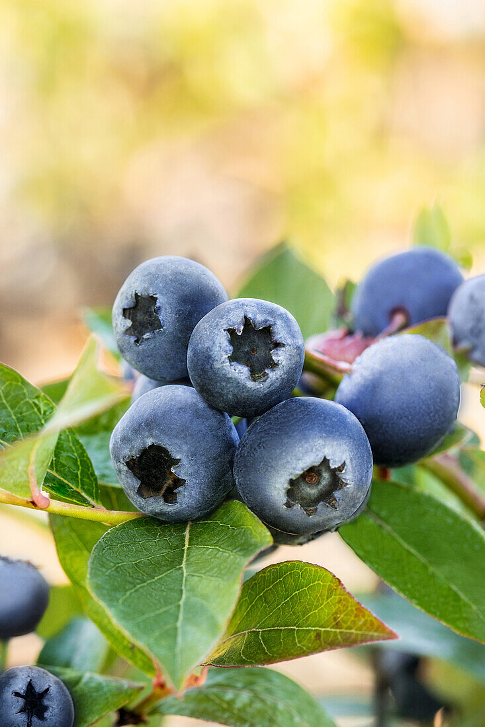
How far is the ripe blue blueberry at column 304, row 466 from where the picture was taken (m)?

It's 0.118 m away.

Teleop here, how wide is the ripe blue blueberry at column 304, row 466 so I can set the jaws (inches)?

I'd put it at 0.6 in.

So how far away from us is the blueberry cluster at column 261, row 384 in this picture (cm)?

Estimated at 12.1 cm.

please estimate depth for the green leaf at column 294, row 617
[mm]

Close to 126 mm.

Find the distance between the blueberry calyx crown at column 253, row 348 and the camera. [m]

Around 0.122 m.

